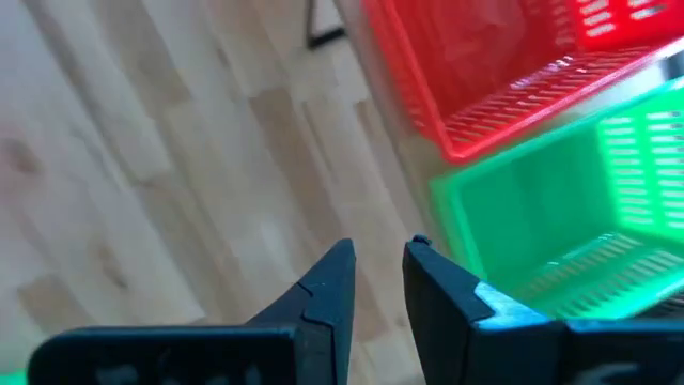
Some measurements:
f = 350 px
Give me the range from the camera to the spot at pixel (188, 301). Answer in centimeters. 34.4 cm.
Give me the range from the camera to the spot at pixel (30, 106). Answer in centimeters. 29.7 cm.
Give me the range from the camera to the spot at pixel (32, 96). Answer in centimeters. 29.7 cm.
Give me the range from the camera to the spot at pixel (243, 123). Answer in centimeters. 33.4 cm.
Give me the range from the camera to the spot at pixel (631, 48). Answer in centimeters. 19.7 cm.
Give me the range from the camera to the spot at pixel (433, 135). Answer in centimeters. 16.7 cm.
